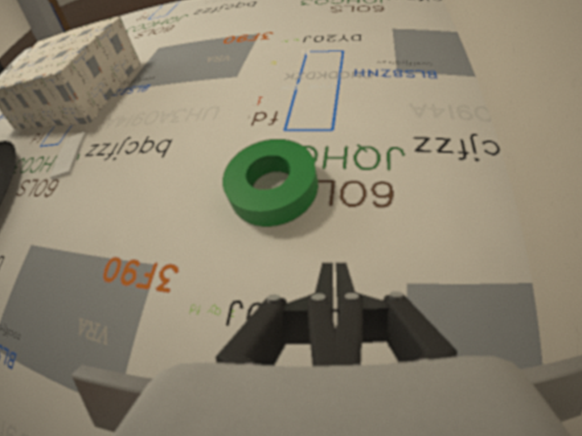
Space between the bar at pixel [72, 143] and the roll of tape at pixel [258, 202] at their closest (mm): 193
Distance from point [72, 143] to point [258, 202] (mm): 265
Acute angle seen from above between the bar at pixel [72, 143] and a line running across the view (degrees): 83
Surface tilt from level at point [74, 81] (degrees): 90
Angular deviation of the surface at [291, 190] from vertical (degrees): 89
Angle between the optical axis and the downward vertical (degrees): 36
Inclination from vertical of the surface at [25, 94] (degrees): 0
